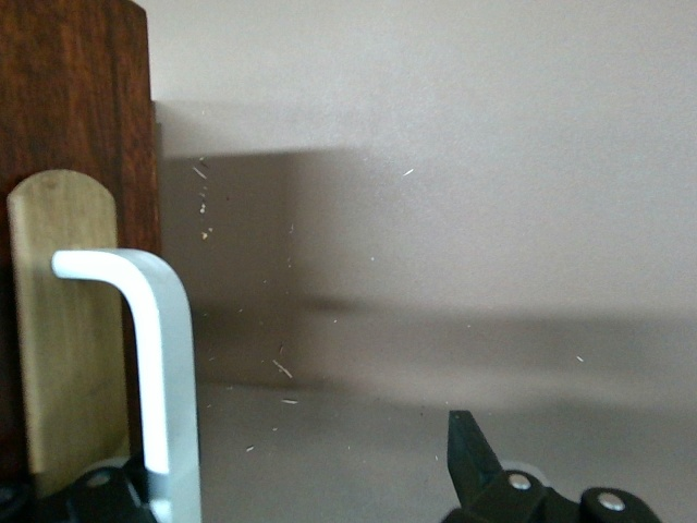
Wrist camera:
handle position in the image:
(153, 371)
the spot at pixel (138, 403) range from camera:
14.7 cm
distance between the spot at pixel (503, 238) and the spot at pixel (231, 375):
20.8 cm
